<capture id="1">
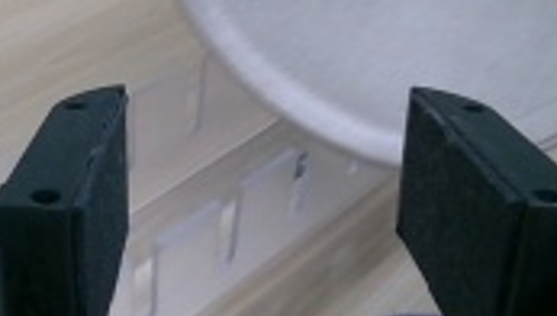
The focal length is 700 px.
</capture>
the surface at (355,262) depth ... 12.3 inches
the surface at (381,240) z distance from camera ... 12.7 inches
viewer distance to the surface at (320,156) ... 11.0 inches
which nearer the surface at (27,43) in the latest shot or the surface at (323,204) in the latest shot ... the surface at (323,204) in the latest shot
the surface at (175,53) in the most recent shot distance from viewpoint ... 16.1 inches
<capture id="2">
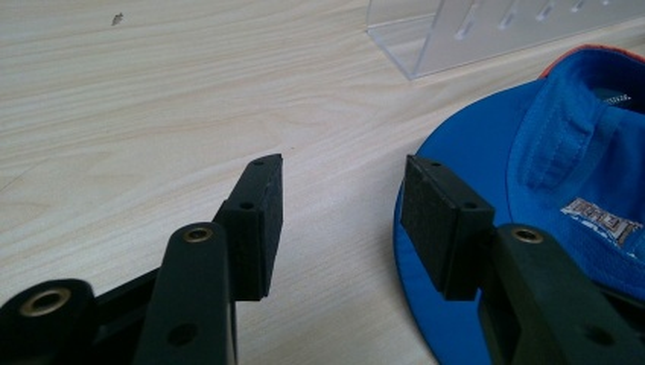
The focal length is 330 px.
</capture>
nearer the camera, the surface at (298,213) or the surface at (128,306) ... the surface at (128,306)
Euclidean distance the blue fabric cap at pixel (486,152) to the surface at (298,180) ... 3.7 inches
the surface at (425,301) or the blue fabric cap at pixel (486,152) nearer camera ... the surface at (425,301)
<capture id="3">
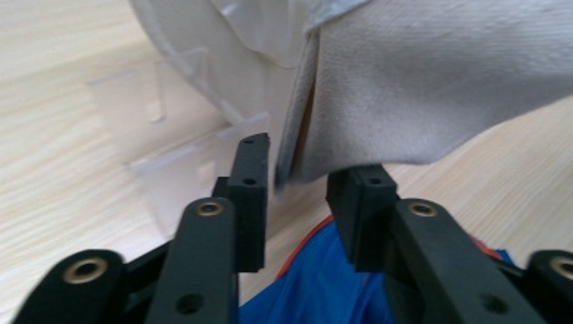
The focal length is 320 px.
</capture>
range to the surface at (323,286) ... 5.2 inches
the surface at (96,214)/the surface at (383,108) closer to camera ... the surface at (383,108)
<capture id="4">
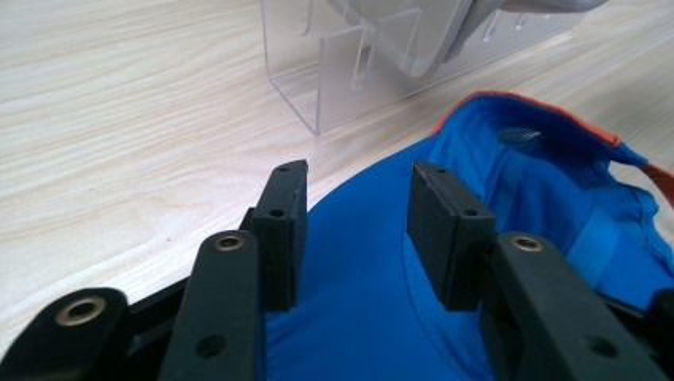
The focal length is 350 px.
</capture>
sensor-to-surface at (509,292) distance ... 2.5 inches
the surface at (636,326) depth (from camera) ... 2.5 inches
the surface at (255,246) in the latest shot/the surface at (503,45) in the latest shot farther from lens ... the surface at (503,45) in the latest shot
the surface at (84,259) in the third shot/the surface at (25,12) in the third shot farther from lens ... the surface at (25,12) in the third shot
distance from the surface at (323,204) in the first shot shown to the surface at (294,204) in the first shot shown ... 1.1 inches
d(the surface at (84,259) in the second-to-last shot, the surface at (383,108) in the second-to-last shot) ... 3.0 inches
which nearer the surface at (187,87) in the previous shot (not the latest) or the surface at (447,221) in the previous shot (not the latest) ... the surface at (447,221) in the previous shot (not the latest)
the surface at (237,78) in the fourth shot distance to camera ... 9.6 inches
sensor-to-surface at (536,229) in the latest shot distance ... 6.4 inches
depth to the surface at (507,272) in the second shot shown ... 2.6 inches
